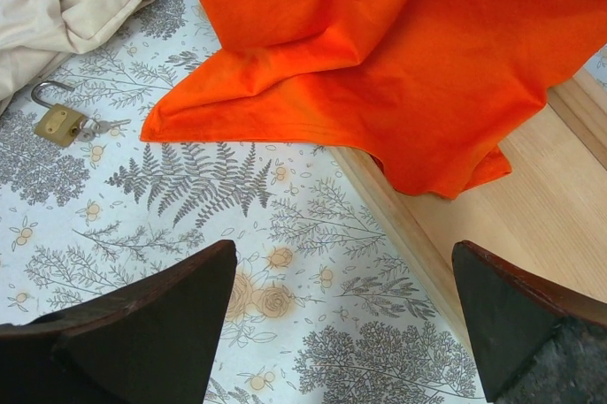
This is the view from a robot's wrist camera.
How far across, left or right, is the beige cloth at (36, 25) from the jaws, in cm? Count right as positive.
-28.9
How far to go forward till I'm level with the beige cloth, in cm?
27.2
Along the approach axis only, how far from the fingertips to the brass padlock, in cm?
20.9
Right or left: which way to slide the gripper toward the brass padlock?
left
